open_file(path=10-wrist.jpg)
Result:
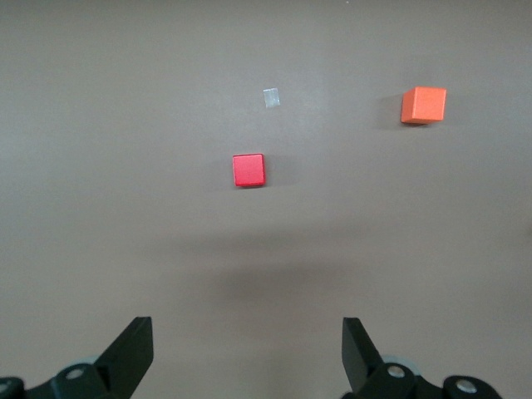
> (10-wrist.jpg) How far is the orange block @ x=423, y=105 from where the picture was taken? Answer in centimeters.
Estimated at 49.4 centimeters.
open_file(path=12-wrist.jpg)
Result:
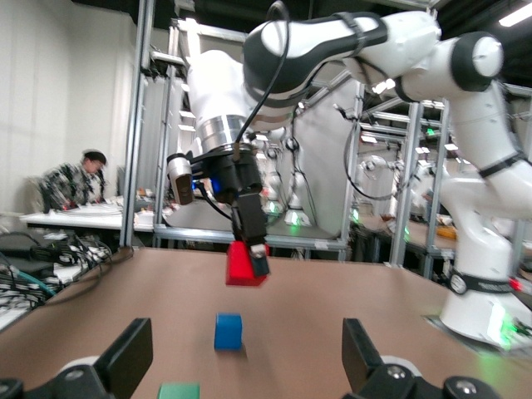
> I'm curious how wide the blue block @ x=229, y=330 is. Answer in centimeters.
Roughly 5.1 centimeters.
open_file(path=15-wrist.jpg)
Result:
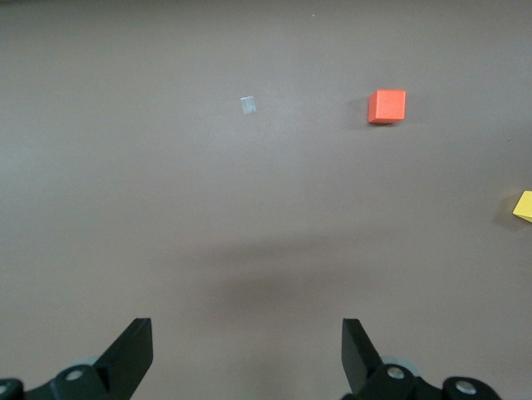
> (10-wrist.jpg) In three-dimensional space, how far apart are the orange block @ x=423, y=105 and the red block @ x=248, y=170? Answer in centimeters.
Around 28.9 centimeters, point to point.
